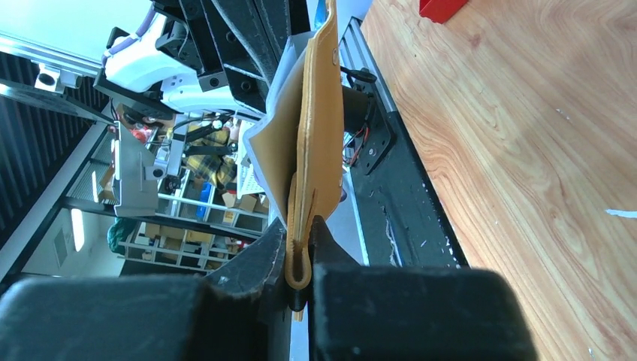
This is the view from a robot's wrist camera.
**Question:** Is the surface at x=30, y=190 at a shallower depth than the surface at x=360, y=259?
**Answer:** No

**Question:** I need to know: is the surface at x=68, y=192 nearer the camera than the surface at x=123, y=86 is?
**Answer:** No

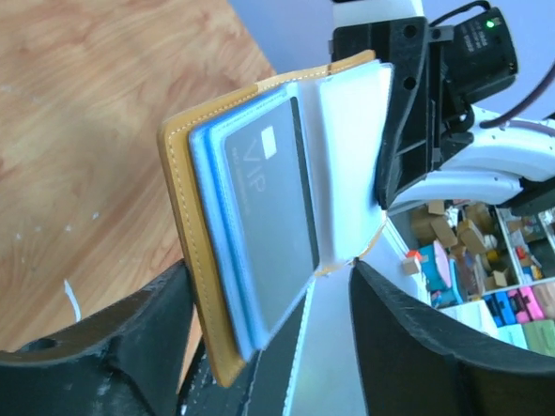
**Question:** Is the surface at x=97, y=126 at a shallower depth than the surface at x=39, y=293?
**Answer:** No

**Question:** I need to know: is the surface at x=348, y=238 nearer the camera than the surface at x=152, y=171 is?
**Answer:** Yes

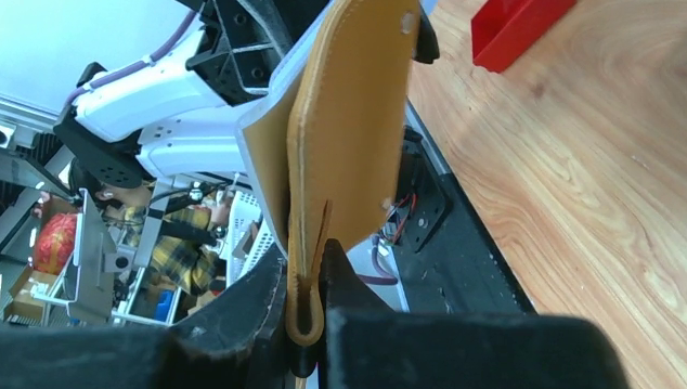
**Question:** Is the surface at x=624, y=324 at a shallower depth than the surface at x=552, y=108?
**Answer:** Yes

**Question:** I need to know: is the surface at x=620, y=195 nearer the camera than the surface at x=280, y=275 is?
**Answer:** No

